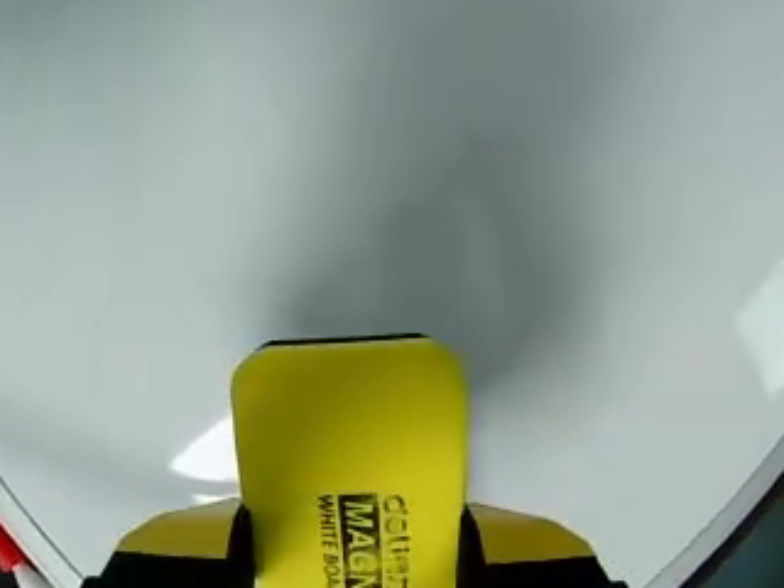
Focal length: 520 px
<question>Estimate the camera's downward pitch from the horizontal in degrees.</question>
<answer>around 84°</answer>
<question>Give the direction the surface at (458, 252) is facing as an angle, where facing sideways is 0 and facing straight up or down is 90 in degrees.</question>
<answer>around 90°</answer>
